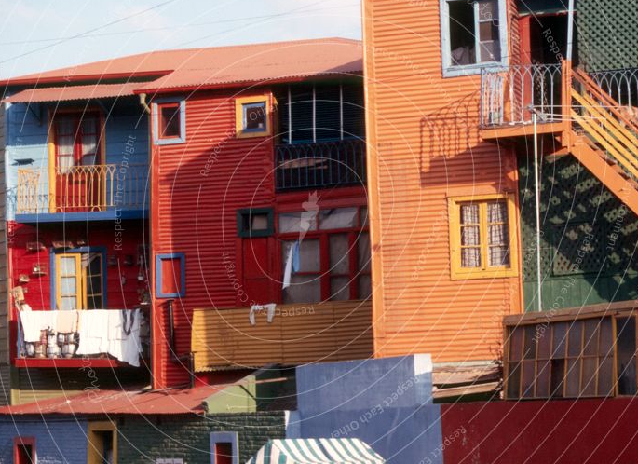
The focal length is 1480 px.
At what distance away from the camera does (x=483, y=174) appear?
2784 centimetres

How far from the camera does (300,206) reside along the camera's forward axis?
32.0 metres

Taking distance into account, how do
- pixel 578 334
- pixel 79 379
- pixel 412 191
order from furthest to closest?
pixel 79 379
pixel 412 191
pixel 578 334

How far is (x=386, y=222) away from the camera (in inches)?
1120

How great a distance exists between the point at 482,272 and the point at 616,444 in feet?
18.7

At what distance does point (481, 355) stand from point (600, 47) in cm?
642

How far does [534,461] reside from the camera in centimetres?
2380

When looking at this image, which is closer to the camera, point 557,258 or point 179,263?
point 557,258

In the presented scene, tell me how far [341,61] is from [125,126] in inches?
230

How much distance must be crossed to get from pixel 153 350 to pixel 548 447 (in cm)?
1154

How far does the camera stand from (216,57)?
114ft

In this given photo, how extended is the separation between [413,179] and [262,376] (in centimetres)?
540

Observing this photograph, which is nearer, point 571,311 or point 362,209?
point 571,311

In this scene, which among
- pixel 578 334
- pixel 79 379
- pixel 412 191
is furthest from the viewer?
pixel 79 379

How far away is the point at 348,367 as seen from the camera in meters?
26.8

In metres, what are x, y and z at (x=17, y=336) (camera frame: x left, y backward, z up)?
(6.97, -34.18, -2.42)

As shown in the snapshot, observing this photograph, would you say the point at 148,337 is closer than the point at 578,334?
No

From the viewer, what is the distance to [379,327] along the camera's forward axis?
92.5 ft

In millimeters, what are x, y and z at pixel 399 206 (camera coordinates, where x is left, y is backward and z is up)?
(-1530, -28360, 489)

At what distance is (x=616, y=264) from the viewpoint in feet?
88.1

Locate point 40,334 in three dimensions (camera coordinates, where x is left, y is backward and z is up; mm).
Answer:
(6265, -33314, -2315)

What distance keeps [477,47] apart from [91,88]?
1026 cm

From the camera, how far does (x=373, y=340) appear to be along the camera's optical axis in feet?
93.1
